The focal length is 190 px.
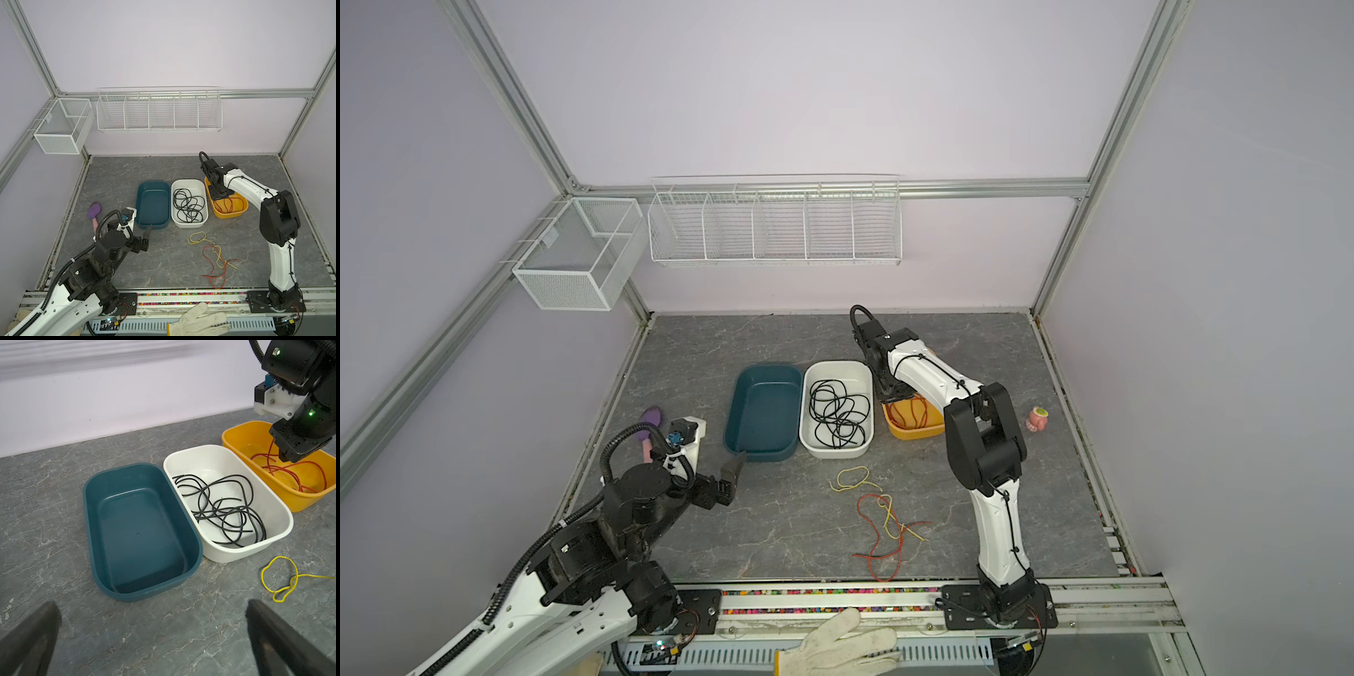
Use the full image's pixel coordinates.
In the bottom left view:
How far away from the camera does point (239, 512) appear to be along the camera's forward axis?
39.6 cm

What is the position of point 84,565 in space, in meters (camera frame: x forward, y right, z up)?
(0.324, -0.149, -0.097)

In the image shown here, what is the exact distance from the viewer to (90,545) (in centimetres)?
27.5

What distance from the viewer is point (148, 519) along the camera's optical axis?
1.272 feet

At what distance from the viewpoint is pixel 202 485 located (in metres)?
0.459

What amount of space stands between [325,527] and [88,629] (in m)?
0.464

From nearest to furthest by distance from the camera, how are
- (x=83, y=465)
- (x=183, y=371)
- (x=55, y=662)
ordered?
1. (x=55, y=662)
2. (x=83, y=465)
3. (x=183, y=371)

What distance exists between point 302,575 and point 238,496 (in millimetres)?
176

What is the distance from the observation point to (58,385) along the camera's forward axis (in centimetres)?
47.2

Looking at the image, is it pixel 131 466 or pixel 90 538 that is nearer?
pixel 90 538

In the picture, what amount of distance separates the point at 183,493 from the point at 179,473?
0.055 meters

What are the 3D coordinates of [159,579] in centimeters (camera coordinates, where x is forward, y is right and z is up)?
(31.7, -1.5, -11.1)

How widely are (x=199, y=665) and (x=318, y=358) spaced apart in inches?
14.51

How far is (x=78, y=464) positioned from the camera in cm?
49.0

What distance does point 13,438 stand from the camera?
503 millimetres

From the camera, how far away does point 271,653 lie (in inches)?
3.33

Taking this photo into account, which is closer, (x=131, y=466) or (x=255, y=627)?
(x=255, y=627)

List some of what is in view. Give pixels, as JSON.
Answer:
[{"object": "loose yellow cable", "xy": [280, 575]}]
